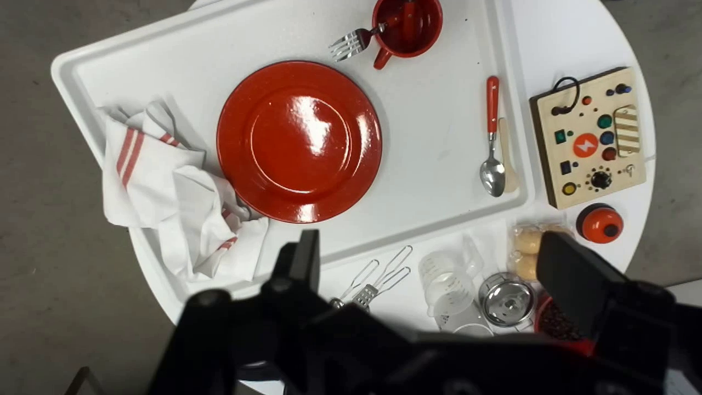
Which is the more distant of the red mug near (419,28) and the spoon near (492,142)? spoon
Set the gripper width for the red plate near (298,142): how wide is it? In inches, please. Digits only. 10.0
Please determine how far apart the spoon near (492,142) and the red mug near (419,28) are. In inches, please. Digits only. 8.6
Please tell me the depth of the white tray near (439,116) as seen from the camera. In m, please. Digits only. 0.636
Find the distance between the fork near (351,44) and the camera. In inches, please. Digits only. 19.1
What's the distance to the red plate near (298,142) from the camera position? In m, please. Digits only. 0.639
